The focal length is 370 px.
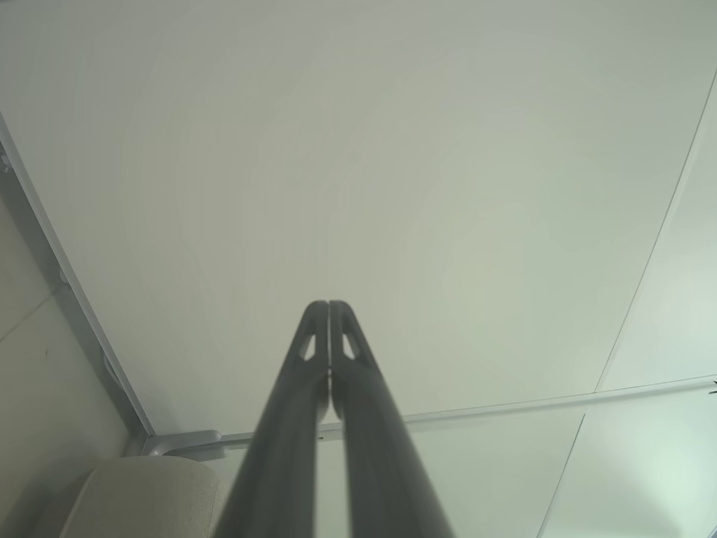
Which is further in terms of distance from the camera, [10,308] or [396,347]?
[396,347]

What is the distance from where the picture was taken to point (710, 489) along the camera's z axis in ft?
4.26

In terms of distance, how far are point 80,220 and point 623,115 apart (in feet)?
3.11

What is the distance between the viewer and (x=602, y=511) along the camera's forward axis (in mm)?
1285

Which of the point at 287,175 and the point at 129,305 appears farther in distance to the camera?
the point at 129,305

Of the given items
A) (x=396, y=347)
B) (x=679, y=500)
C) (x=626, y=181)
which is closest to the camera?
(x=626, y=181)

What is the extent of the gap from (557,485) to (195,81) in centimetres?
147.1

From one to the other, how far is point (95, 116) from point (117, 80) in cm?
6.7

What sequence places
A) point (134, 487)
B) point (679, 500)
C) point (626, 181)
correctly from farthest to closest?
point (679, 500)
point (626, 181)
point (134, 487)

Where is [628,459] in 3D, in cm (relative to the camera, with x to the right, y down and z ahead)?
(84.3, 59.5, 112.9)

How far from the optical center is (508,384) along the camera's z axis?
92.4 centimetres

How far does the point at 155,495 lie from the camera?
1.784 ft

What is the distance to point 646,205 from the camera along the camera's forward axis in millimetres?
717

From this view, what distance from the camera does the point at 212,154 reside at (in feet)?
1.94

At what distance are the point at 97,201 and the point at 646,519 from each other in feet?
6.70

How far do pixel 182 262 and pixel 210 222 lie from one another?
0.10 m

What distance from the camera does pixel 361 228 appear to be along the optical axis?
2.256ft

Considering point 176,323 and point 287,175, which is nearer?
point 287,175

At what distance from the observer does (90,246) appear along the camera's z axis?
2.081ft

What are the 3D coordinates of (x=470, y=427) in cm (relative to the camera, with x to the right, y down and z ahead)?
(30.5, 43.3, 99.0)

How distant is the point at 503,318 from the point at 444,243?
242 mm

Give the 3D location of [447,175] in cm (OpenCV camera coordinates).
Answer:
(15.5, -16.2, 65.8)

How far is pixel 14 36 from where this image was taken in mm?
477
